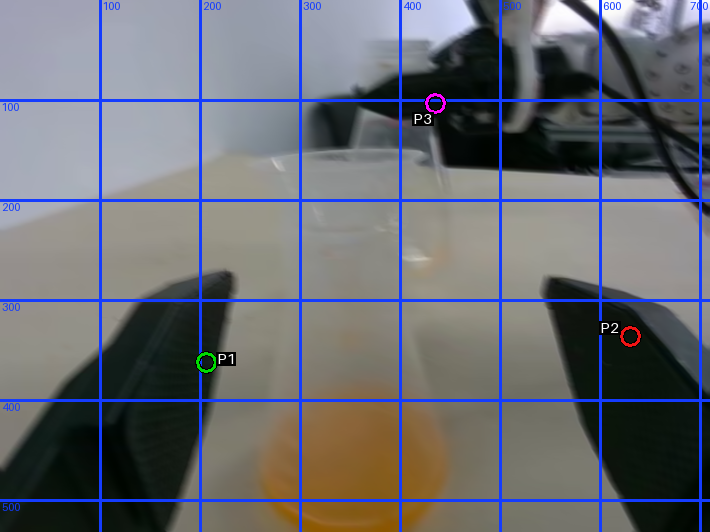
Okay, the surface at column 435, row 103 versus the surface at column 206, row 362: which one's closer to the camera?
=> the surface at column 206, row 362
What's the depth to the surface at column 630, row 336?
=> 7.2 cm
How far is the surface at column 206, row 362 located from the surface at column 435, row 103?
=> 22.2 cm
